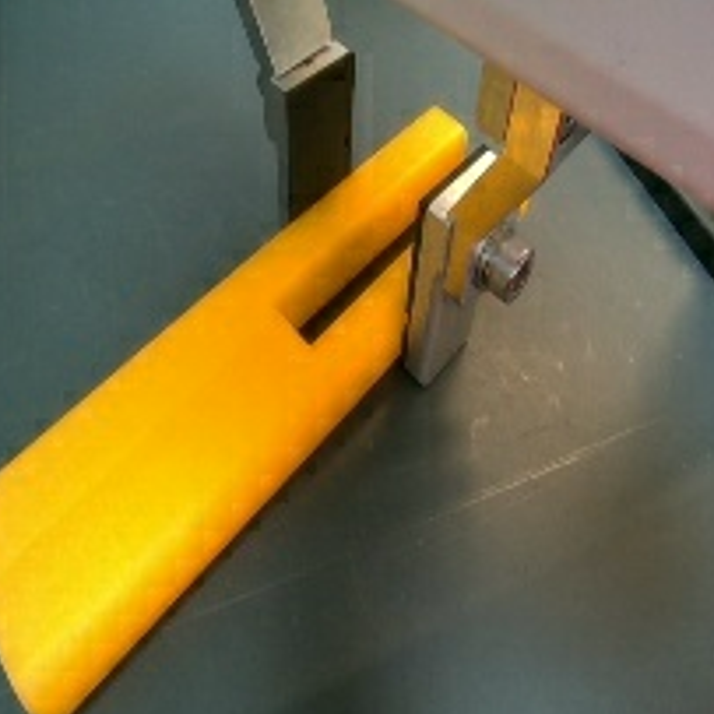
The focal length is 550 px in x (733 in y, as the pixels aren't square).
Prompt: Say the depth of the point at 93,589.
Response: 97 millimeters

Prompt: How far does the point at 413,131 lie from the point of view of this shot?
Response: 163 millimeters

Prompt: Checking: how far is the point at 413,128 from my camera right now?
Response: 164 millimeters

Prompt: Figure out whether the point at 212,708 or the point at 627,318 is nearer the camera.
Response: the point at 212,708

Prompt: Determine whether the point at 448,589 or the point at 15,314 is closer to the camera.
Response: the point at 448,589

